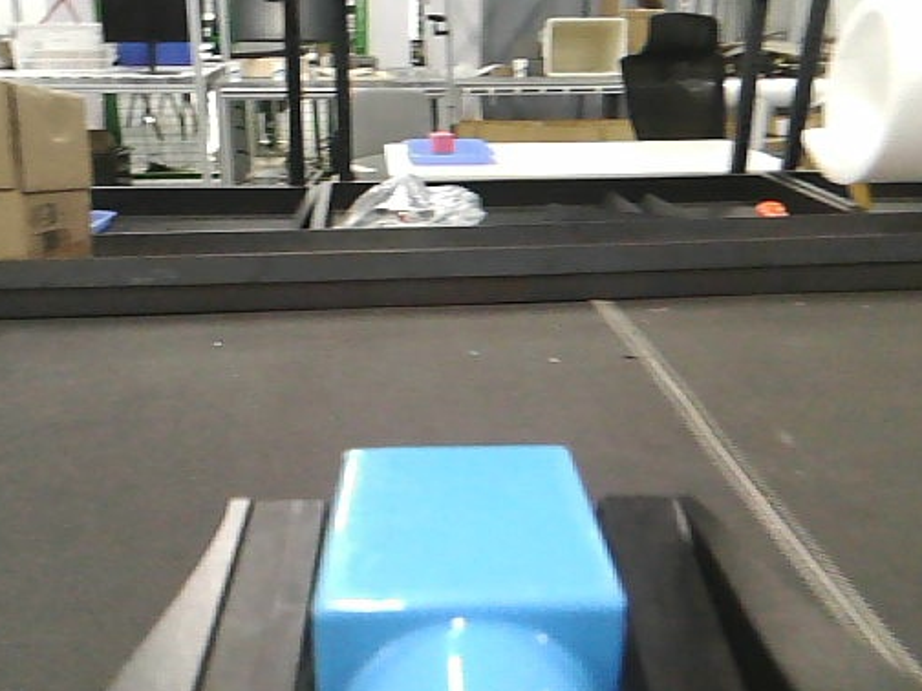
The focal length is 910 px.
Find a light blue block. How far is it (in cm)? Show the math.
Pixel: (469, 600)
Edges: (313, 616), (624, 616)
Apparent span = 624 − 313 = 311 px
Physical span ≈ 2.9 cm
Depth = focal length × physical span / apparent span = 910 × 2.9 / 311 = 8.5 cm
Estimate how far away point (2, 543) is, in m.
0.67
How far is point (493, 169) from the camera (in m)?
2.24
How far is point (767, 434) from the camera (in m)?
0.84
